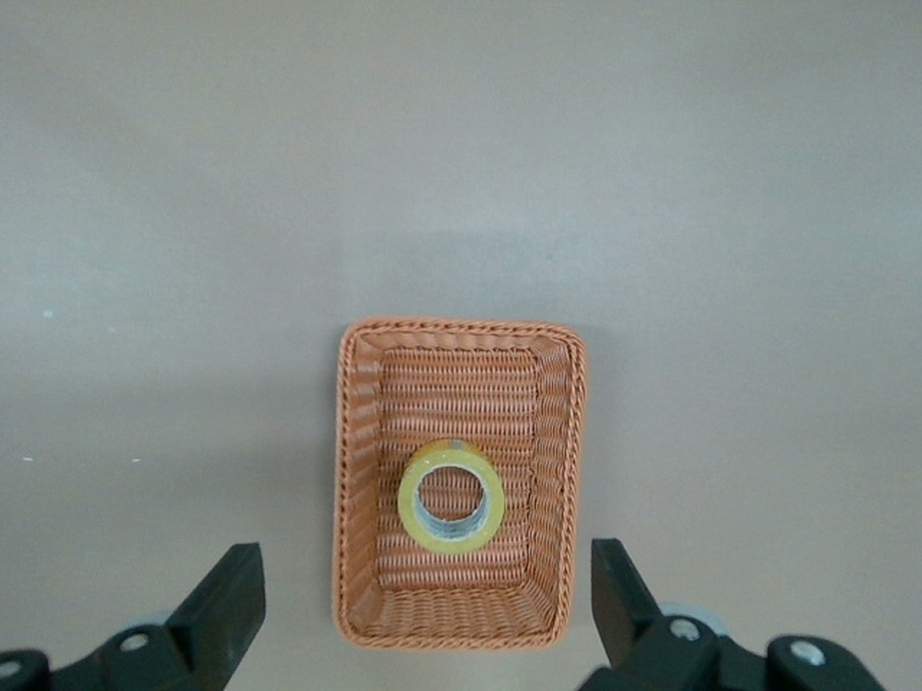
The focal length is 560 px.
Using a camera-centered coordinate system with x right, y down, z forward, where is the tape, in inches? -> -0.1, 7.8, 23.0
